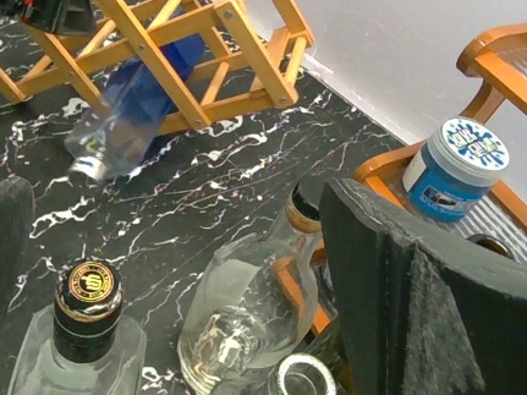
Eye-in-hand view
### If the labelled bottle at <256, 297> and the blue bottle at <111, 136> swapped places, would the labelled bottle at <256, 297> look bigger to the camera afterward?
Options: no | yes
no

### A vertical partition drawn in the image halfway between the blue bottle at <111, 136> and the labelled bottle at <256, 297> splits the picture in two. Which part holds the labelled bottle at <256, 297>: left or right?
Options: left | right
right

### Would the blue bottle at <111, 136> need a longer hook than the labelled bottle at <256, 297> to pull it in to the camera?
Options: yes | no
yes

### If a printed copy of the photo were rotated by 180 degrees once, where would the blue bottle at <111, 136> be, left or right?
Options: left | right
right

